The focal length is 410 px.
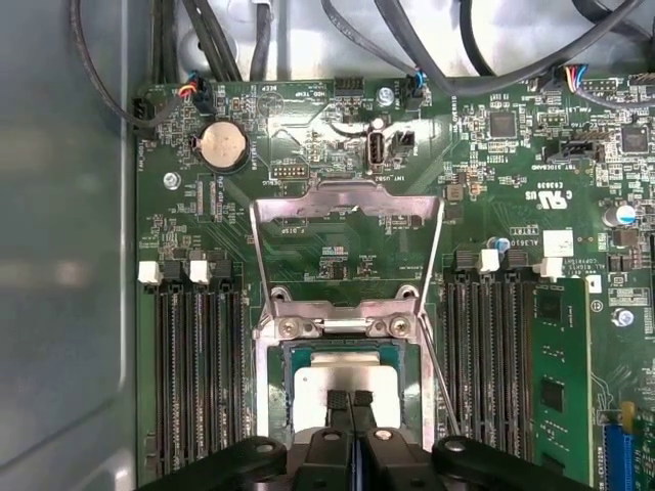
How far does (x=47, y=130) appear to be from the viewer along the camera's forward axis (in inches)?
4.97

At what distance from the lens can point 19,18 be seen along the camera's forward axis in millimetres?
115

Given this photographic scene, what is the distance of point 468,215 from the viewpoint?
177 mm

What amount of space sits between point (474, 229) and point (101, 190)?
6.06 inches

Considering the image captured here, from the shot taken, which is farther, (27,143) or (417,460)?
(27,143)

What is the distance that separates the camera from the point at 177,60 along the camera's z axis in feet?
0.645

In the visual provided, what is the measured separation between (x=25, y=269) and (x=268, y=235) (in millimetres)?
88

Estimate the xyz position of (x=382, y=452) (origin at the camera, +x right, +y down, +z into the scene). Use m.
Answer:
(0.014, 0.051, 0.101)

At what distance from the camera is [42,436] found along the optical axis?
12.2 centimetres

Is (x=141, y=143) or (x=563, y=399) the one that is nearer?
(x=563, y=399)

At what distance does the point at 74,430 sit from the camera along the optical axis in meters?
0.136

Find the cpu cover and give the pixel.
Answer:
[348,198]

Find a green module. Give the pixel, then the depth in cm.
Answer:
(557,395), 15.2 cm

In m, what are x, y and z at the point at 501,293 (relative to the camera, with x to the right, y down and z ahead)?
(0.075, 0.018, 0.171)

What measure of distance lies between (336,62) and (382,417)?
0.161 metres

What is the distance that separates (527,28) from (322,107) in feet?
0.357

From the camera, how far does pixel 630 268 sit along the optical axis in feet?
0.570

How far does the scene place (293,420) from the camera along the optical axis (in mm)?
167

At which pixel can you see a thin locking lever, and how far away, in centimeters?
(443,384), 17.2 centimeters

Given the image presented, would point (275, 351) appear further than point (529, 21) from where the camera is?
No
